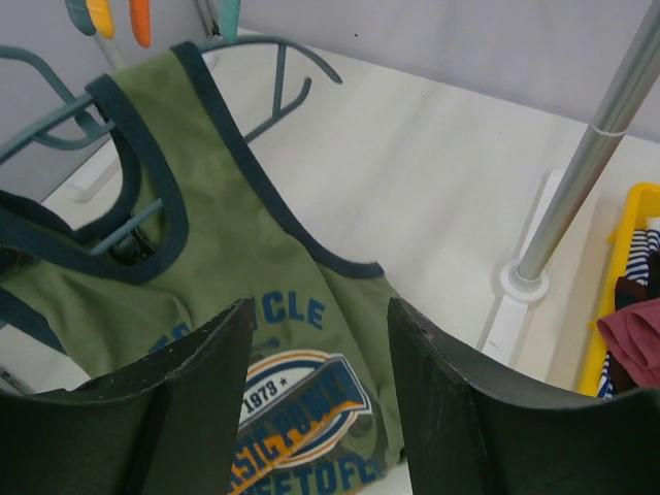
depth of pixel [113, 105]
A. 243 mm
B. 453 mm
A
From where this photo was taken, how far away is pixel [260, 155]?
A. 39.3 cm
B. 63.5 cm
B
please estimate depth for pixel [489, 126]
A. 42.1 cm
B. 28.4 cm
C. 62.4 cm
C
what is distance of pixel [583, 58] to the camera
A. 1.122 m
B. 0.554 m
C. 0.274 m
B
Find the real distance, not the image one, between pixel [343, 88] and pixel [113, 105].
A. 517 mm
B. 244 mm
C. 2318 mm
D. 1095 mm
A
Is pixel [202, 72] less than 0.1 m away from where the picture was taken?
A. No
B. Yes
A
